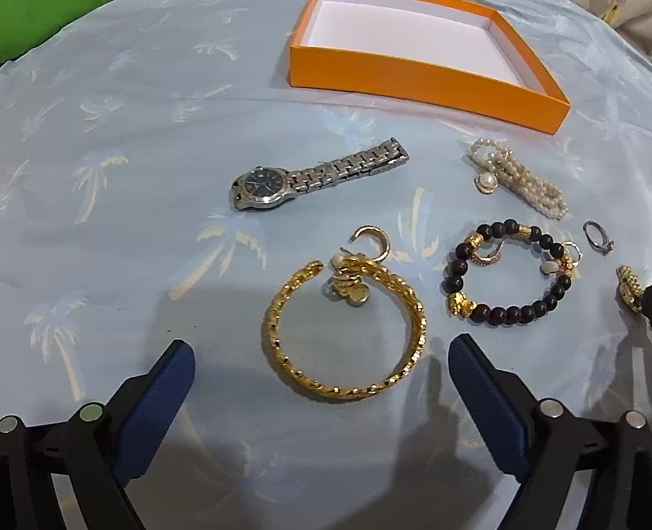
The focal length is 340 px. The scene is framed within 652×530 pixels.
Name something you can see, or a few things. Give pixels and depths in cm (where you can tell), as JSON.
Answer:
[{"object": "gold bangle", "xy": [346, 327]}, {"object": "empty orange box", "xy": [423, 72], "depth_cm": 18.4}, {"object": "ring", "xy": [599, 238]}, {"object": "black bead bracelet", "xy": [507, 280]}, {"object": "silver watch", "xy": [312, 175], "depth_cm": 16.1}, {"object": "pearl bracelet", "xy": [517, 177]}]

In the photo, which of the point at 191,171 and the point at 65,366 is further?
the point at 191,171

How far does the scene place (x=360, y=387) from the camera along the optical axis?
11.8cm

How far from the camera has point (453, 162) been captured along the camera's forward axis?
175mm

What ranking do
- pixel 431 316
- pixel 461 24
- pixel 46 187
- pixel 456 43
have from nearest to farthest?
pixel 431 316 < pixel 46 187 < pixel 456 43 < pixel 461 24

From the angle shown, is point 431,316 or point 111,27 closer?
point 431,316

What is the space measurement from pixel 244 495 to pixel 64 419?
0.081 meters

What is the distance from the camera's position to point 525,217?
6.37 inches

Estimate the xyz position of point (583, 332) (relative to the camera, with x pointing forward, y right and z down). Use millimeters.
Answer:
(131, 127, 36)

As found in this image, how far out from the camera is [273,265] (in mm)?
140

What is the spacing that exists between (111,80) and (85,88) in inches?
1.11

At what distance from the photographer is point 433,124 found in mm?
189

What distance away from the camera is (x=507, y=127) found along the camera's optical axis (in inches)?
7.80

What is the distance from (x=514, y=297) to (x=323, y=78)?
173mm

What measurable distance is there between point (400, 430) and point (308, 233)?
0.295 ft

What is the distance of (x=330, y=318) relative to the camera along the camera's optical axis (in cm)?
13.1

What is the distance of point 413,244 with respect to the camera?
149mm

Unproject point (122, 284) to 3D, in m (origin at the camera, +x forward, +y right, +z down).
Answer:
(0.131, -0.090, 0.010)
